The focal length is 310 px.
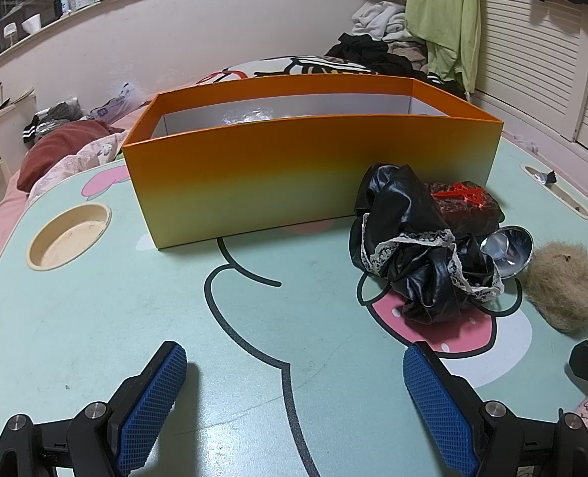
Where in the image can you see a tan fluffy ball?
[566, 286]

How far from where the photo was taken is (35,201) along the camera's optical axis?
0.237 metres

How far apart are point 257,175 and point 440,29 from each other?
122.3 cm

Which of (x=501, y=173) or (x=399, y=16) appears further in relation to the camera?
(x=399, y=16)

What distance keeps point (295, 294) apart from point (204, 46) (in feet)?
4.527

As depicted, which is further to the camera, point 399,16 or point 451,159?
point 399,16

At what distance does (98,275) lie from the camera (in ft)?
0.511

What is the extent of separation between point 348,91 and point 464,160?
0.426 ft

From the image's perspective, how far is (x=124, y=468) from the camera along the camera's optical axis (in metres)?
0.051

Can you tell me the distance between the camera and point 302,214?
17.7cm

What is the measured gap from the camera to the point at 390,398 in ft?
0.335

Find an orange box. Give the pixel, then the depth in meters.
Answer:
(310,178), 0.162 meters

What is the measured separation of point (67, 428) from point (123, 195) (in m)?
0.207

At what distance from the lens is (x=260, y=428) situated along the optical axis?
95 millimetres

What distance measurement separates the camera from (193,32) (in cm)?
107.6

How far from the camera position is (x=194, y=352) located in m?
0.120

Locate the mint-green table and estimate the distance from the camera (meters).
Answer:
(144, 328), 0.128 meters

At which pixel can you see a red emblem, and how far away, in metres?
[465,203], 0.159 metres

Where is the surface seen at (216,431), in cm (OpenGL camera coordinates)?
(-2.8, -6.9, -9.3)

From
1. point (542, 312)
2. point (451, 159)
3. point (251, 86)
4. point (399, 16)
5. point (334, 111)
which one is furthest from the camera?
point (399, 16)

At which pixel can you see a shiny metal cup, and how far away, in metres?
[508,248], 0.142 metres

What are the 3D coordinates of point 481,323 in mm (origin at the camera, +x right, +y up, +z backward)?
(91, -40, -126)

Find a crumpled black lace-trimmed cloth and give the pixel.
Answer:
[415,248]
